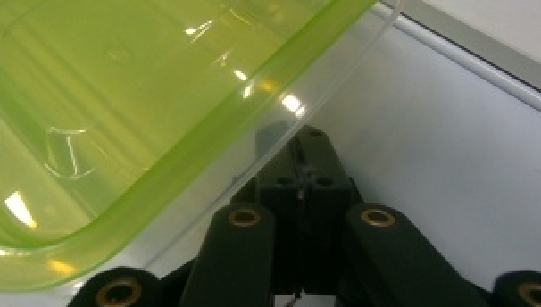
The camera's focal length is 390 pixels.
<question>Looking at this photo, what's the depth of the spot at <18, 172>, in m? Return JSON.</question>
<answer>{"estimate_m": 0.112}</answer>
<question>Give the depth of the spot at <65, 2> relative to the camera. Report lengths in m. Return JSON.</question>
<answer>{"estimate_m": 0.156}</answer>
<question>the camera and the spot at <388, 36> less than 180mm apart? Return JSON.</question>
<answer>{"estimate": true}</answer>
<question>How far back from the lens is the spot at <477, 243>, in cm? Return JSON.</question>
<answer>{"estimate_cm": 10.6}</answer>
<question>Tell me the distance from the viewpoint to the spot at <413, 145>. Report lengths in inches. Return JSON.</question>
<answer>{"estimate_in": 4.7}</answer>
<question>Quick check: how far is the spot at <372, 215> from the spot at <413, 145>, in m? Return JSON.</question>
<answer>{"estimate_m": 0.053}</answer>
